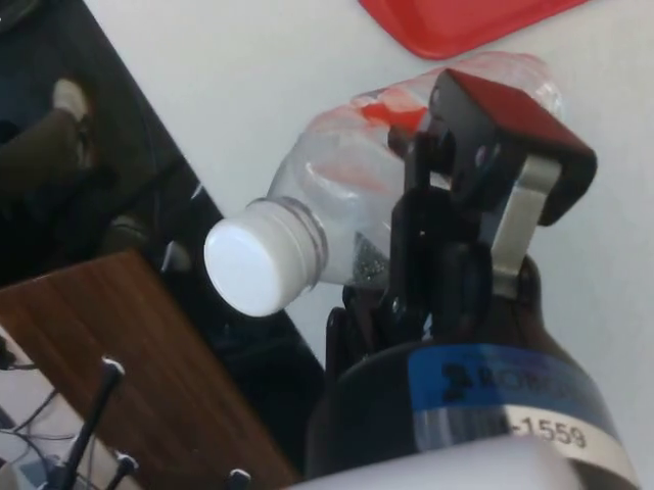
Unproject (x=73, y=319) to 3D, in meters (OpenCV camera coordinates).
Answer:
(-0.372, 0.093, 0.913)

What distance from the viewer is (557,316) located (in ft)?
1.75

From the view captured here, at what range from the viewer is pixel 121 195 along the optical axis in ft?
6.06

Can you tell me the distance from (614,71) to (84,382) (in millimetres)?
901

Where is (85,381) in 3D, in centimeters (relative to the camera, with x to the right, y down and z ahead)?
(-39.2, 20.3, 101.0)

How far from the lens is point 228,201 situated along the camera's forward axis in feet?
1.98

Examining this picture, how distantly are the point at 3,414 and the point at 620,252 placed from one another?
1231 mm

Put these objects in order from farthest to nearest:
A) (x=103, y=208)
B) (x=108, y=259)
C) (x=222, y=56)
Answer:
(x=103, y=208) > (x=108, y=259) > (x=222, y=56)

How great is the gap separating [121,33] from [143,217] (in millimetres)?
1265

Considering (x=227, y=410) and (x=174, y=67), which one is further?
(x=227, y=410)

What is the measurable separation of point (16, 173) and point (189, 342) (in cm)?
88.9

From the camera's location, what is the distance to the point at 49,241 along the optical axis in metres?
1.92

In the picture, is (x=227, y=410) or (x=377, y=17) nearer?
(x=377, y=17)

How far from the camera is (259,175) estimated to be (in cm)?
56.8

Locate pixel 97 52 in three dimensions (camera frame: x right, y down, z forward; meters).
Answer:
(-0.580, -0.510, 1.576)

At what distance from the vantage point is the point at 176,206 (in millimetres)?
1683

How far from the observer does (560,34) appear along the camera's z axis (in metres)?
0.40

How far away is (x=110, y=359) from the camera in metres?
0.94

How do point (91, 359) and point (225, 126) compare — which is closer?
point (225, 126)

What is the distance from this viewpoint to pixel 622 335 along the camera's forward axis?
1.702ft

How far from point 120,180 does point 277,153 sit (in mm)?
1383

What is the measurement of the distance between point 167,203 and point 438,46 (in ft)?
4.46

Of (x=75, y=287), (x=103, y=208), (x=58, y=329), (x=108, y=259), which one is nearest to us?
(x=108, y=259)
